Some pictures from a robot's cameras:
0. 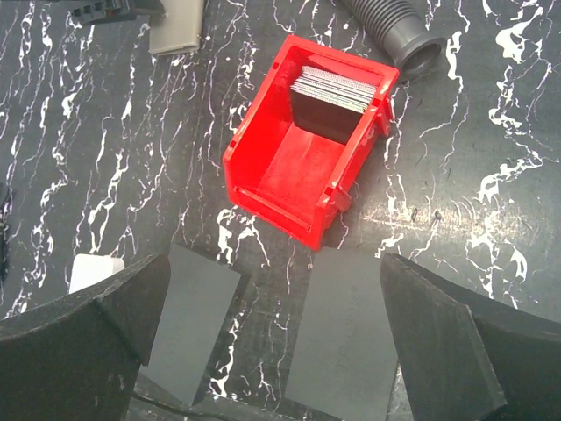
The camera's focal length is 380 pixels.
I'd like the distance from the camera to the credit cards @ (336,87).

Roughly 14.9in from the viewpoint.

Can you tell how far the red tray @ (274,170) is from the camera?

Around 17.6in.

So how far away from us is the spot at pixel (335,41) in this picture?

It's about 17.6in away.

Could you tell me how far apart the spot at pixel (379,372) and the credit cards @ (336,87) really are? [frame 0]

Around 10.9in, point to point.

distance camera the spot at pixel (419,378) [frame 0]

Roughly 4.3in from the viewpoint.

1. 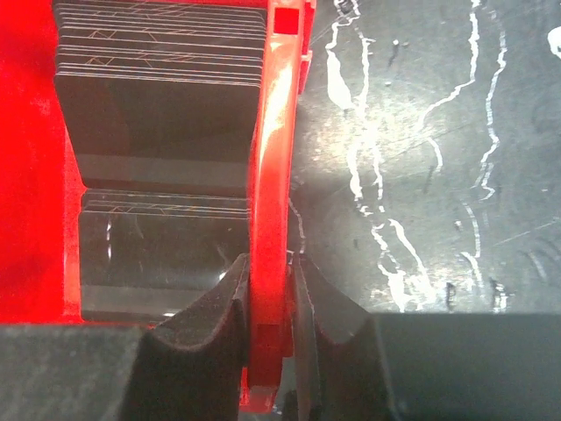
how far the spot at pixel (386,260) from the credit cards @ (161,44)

Close to 5.4in.

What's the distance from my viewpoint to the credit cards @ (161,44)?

Its depth is about 6.0in.

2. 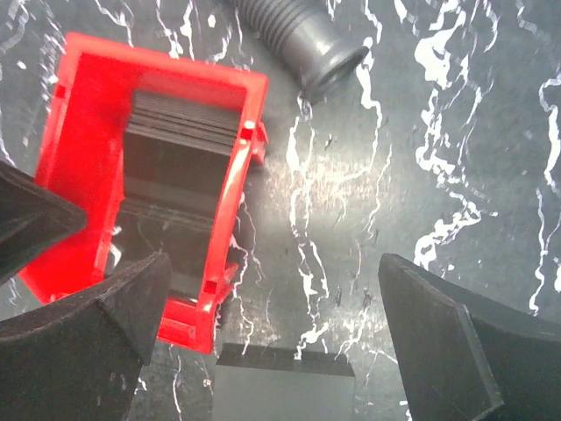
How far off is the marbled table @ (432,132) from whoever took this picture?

Looks like 11.4in.

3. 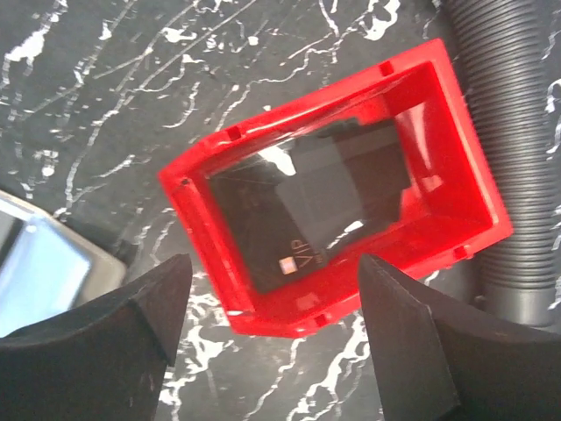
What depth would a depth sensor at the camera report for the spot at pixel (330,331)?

It's about 11.6in away.

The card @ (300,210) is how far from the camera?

10.7in from the camera.

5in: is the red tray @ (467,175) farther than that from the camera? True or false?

true

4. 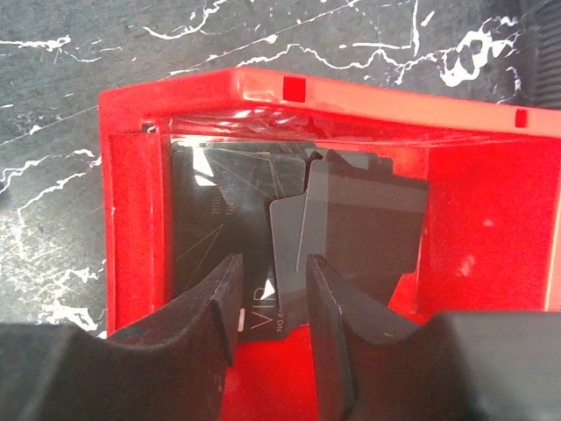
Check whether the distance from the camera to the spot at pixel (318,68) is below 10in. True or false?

true

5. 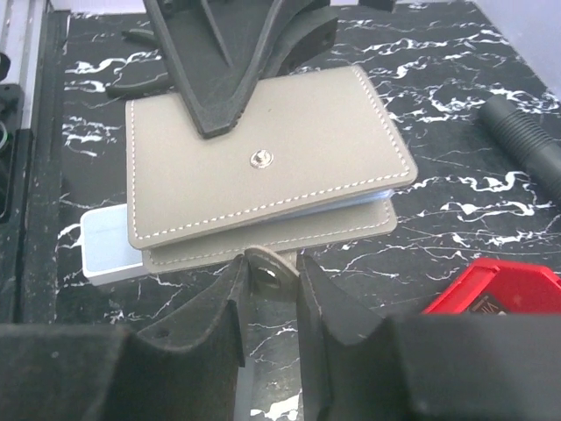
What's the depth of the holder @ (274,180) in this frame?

That's 5.4in.

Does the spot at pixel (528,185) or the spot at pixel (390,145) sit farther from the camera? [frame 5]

The farther one is the spot at pixel (528,185).

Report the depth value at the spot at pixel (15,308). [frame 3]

Around 9.9in.

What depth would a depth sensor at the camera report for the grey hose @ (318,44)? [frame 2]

Around 9.6in.

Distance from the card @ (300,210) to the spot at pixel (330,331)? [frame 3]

Straight line: 3.9in.

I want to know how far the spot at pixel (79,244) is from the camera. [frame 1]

That's 6.8in.

